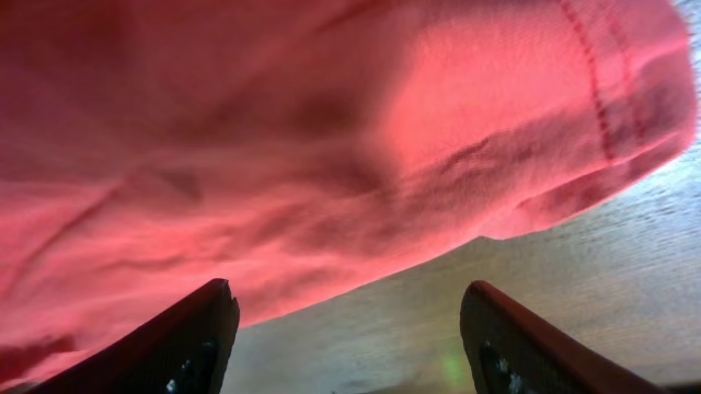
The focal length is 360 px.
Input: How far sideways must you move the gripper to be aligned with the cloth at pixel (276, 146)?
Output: 3 cm to the left
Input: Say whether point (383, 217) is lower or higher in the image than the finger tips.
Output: higher
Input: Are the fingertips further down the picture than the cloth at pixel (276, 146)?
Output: yes
